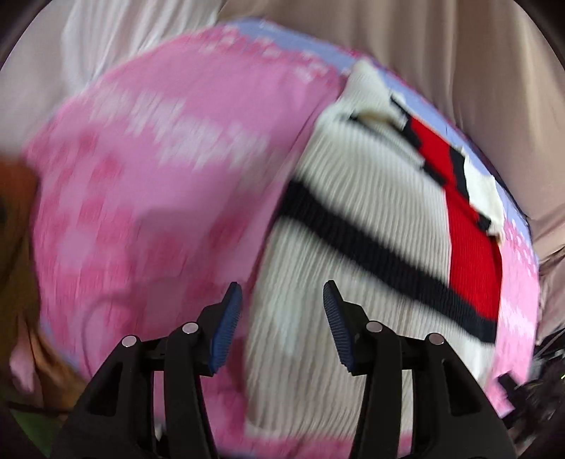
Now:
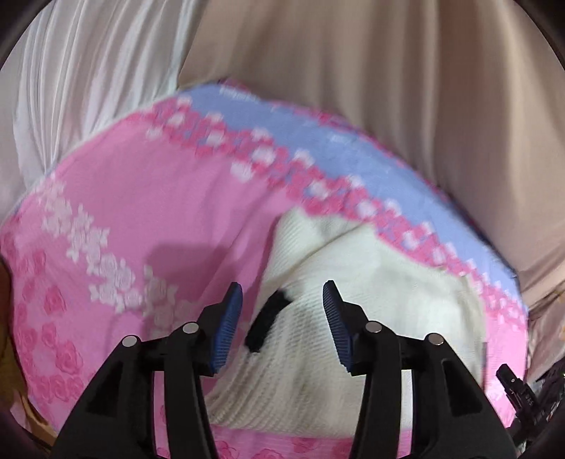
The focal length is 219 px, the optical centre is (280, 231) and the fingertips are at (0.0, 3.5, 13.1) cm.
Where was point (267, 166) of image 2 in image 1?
[322, 74]
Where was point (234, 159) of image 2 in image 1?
[294, 66]
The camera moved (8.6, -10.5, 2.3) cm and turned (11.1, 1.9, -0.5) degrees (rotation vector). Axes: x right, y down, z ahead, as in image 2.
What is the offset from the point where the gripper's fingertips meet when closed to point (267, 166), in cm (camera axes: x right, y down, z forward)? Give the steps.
Same point in image 1: (322, 74)
Lens distortion: too large to triangulate
Estimated depth: about 33.4 cm
Right of the camera: about -2.1 cm
Down from the camera: about -10.3 cm
Offset = (right, down, depth) - fingertips = (-2.1, -10.3, 33.4) - (0.0, 3.5, 13.1) = (-2.1, -13.8, 20.3) cm
Between the fingers? no
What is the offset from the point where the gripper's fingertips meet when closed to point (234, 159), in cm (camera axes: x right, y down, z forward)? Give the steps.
Same point in image 1: (294, 66)
Lens distortion: too large to triangulate
Estimated depth: about 32.3 cm
Right of the camera: about -7.2 cm
Down from the camera: about -11.2 cm
Offset = (right, down, depth) - fingertips = (-7.2, -11.2, 32.3) - (0.0, 3.5, 13.1) = (-7.2, -14.7, 19.2) cm
Between the fingers? no
